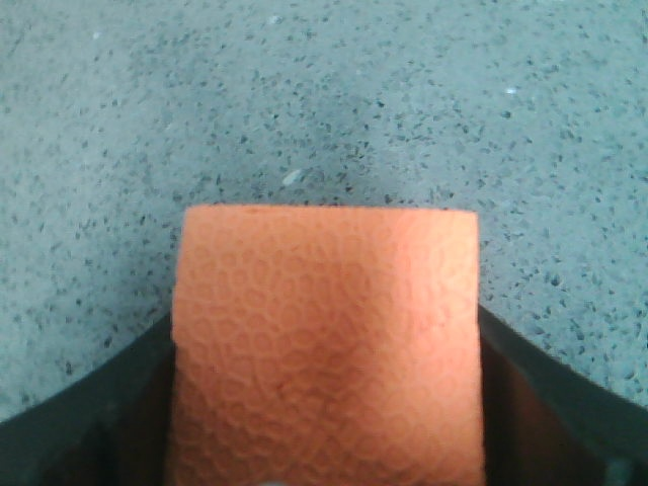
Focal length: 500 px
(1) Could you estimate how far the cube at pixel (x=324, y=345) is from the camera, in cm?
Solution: 9.0 centimeters.
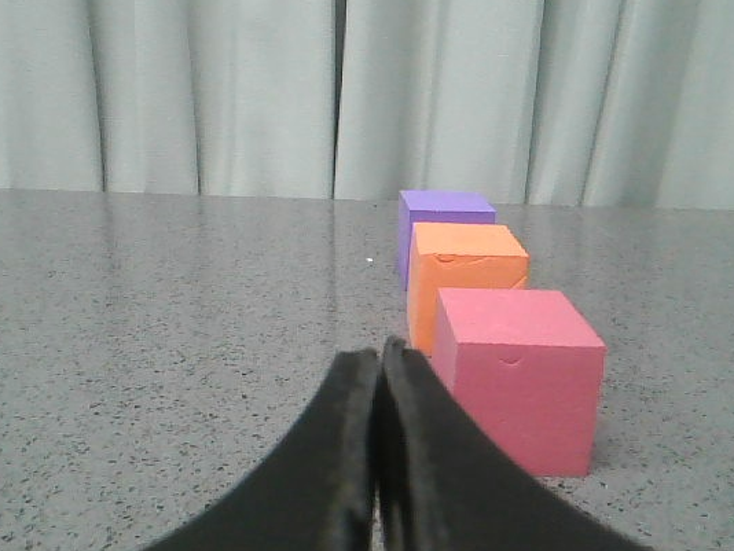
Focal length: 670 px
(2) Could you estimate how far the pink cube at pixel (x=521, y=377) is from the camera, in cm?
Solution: 26.9 centimeters.
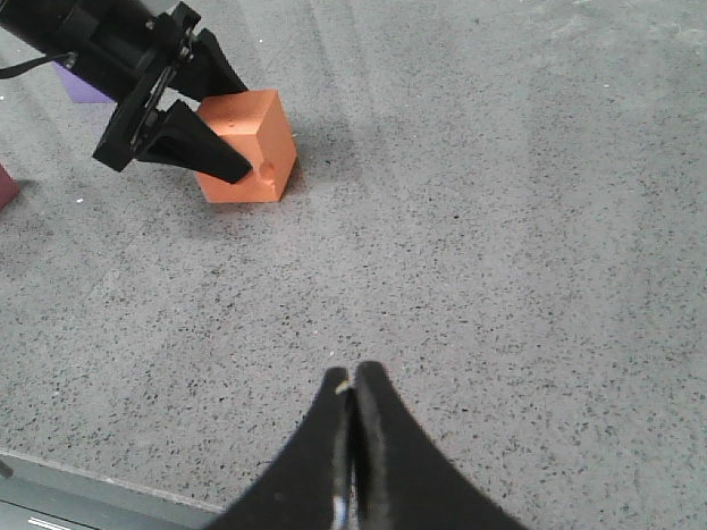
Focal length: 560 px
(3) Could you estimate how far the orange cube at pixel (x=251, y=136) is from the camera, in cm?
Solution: 38.3 centimeters.
